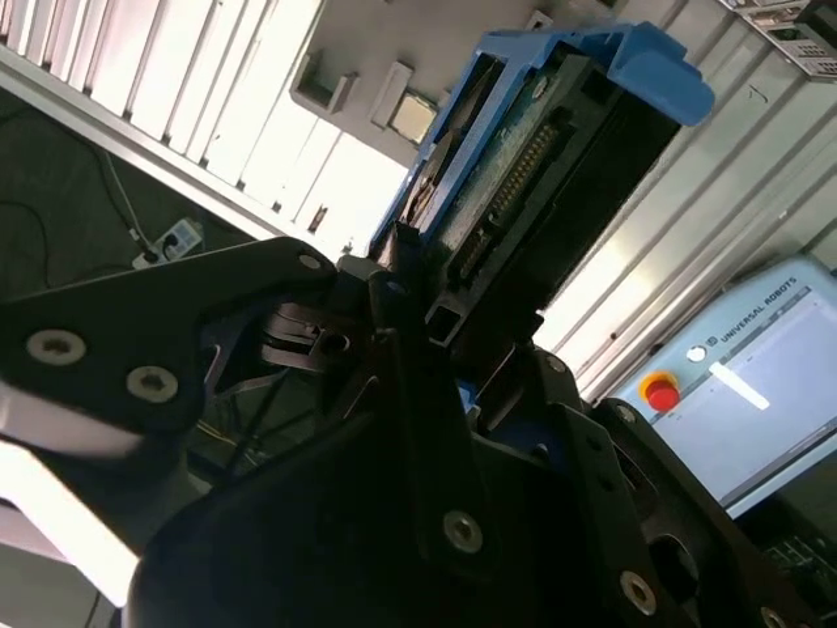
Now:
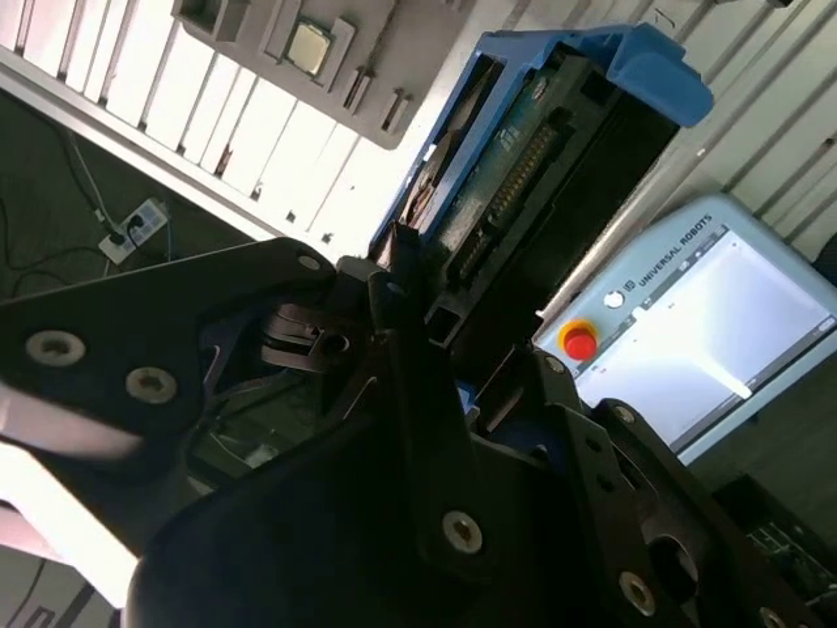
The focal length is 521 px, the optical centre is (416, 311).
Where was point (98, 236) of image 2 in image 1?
[132, 254]
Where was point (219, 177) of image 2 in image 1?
[312, 233]
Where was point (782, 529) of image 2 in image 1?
[805, 542]
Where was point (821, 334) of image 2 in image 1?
out of view
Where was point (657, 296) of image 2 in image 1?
[737, 350]
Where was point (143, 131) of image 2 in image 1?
[240, 189]
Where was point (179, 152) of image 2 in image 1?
[275, 209]
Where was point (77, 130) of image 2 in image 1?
[176, 188]
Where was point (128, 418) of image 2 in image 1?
on the gripper
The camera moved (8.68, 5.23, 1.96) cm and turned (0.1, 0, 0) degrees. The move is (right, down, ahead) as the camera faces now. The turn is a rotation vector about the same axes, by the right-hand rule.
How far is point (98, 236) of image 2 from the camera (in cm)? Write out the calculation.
Match in image 1: (132, 254)
Lens distortion: small
Corrected for the turn = (132, 254) rotated by (-0.1, 0, 0) degrees = (132, 255)
Disparity in x = 132 - 98 = 34 px
Pixels from centre = 132 - 416 = -284 px
Depth = (focal length * move right - pixels from centre * move ahead) / disparity = (521 * 8.68 - (-284) * 1.96) / 34 = (4522.28 - (-556.64)) / 34 = 5078.92 / 34 = 149.4 cm
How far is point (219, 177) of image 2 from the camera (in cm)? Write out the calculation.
Match in image 1: (312, 233)
Lens distortion: small
Corrected for the turn = (312, 233) rotated by (-0.1, 0, 0) degrees = (312, 234)
Disparity in x = 312 - 219 = 93 px
Pixels from centre = 312 - 416 = -104 px
Depth = (focal length * move right - pixels from centre * move ahead) / disparity = (521 * 8.68 - (-104) * 1.96) / 93 = (4522.28 - (-203.84)) / 93 = 4726.12 / 93 = 50.8 cm
